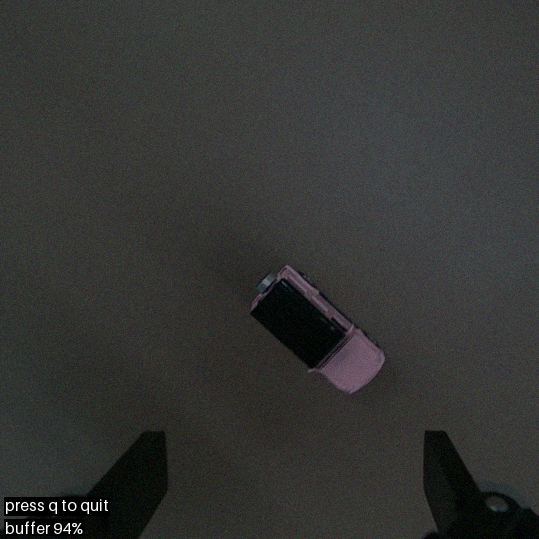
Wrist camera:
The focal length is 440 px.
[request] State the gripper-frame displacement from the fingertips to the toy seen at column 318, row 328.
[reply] right: 0.6 cm; up: 0.2 cm; forward: 19.1 cm
